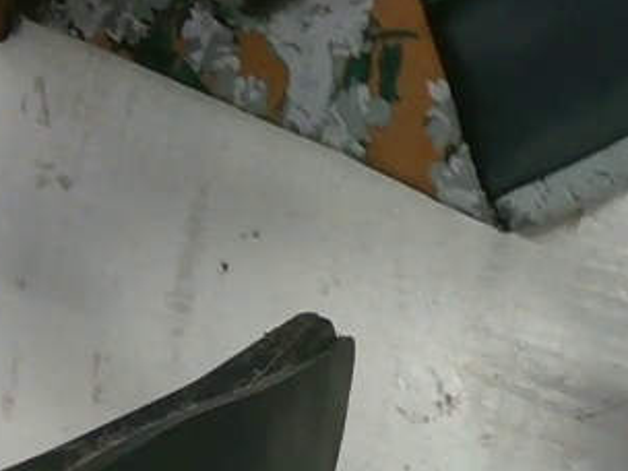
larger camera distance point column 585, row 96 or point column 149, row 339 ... Point column 149, row 339
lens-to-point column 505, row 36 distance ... 0.183 m
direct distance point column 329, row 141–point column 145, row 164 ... 0.064 m
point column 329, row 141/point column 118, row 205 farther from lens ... Point column 118, row 205
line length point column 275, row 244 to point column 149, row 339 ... 0.049 m
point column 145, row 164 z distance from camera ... 0.253 m
